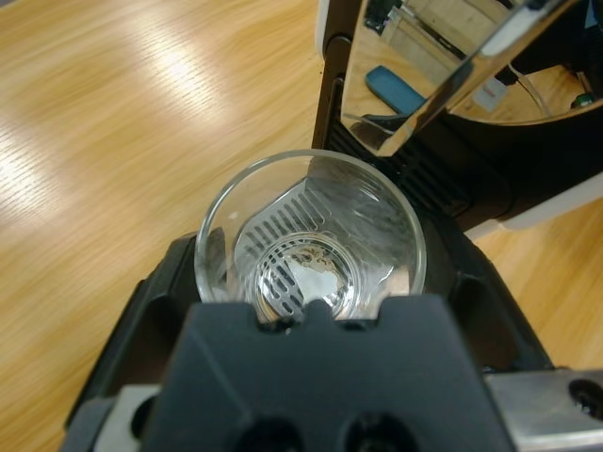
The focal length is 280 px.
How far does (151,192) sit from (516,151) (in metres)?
0.211

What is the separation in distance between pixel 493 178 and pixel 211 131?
203mm

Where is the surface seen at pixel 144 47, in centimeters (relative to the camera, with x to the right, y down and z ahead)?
(-14.2, -17.0, 24.0)

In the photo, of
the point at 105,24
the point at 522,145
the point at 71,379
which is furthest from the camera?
the point at 105,24

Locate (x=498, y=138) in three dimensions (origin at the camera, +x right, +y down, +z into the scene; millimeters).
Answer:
(52, -29, 76)

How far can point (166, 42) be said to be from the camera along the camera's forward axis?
244 millimetres

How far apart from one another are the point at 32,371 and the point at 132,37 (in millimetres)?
270

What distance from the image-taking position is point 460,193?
97mm

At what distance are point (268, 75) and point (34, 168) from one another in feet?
0.633

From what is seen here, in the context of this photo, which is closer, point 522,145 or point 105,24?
point 522,145

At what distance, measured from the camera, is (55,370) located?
16.1 cm

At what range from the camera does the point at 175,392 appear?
0.146 feet

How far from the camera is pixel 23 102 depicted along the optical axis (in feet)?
0.690

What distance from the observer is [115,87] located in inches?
8.83

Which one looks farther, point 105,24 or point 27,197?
point 105,24

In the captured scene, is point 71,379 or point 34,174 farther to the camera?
point 34,174

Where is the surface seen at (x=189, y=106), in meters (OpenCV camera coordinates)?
(-0.096, -0.111, 0.227)

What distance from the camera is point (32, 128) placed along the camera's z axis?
20.4 centimetres

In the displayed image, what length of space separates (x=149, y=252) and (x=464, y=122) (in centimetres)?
19.0

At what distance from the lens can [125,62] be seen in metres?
0.233

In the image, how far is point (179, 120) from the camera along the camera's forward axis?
222 millimetres

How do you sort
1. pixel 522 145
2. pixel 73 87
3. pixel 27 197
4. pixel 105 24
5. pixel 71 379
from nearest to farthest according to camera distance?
pixel 522 145
pixel 71 379
pixel 27 197
pixel 73 87
pixel 105 24

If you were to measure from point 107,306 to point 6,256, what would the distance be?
0.077 metres
